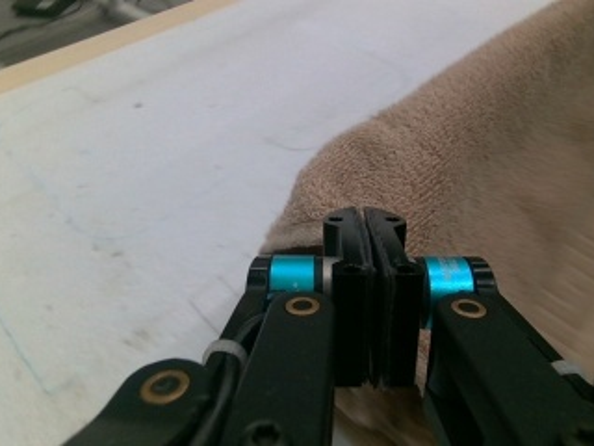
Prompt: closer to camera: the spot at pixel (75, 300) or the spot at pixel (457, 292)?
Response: I'd say the spot at pixel (457, 292).

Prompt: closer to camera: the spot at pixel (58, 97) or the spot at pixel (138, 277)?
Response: I'd say the spot at pixel (138, 277).

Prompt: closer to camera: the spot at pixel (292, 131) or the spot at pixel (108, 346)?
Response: I'd say the spot at pixel (108, 346).

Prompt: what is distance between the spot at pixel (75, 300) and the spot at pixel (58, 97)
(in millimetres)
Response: 198 millimetres

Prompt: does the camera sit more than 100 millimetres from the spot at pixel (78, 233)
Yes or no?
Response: Yes

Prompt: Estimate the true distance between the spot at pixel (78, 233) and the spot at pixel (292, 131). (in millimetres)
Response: Roughly 154 millimetres in a straight line.

